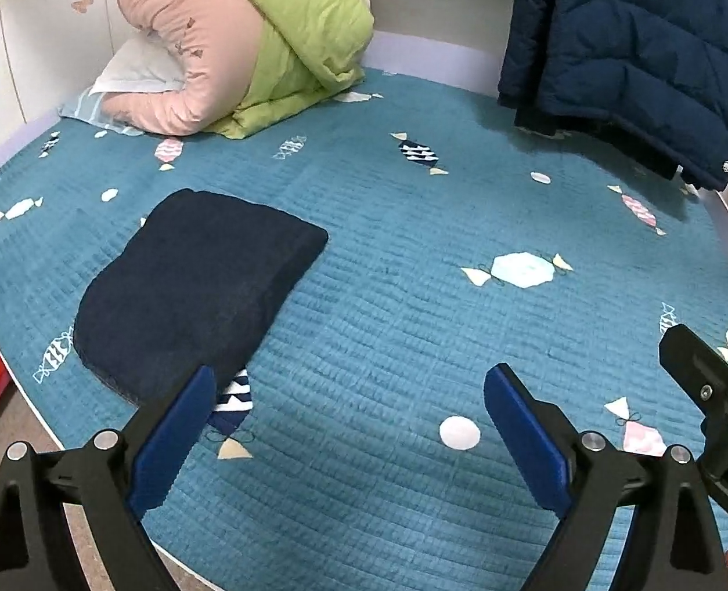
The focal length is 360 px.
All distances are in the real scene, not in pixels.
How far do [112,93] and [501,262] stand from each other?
3.145ft

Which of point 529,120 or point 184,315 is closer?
point 184,315

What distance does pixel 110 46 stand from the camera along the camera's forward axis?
0.749 metres

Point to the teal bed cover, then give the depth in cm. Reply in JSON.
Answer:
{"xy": [407, 312], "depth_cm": 41.7}

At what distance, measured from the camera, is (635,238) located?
528mm

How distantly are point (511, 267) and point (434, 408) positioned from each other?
0.238 metres

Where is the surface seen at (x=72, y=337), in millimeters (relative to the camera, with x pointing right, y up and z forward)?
(-382, -65, 352)

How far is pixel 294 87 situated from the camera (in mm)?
681

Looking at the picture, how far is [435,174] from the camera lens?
60.0 cm

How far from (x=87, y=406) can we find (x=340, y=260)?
372 millimetres

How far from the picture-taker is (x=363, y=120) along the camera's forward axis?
0.724 metres

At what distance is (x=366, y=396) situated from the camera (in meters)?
0.349

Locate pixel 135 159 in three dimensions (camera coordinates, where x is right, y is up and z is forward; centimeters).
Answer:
(-48.9, 28.4, 61.0)

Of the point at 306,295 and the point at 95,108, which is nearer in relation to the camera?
the point at 306,295

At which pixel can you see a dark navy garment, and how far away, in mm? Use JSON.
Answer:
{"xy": [192, 289], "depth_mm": 366}

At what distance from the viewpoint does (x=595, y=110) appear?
52.5 cm

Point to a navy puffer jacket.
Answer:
(634, 50)

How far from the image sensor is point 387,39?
861 mm

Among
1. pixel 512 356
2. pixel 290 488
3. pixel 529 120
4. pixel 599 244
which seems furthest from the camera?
pixel 529 120

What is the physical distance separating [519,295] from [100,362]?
0.510 metres
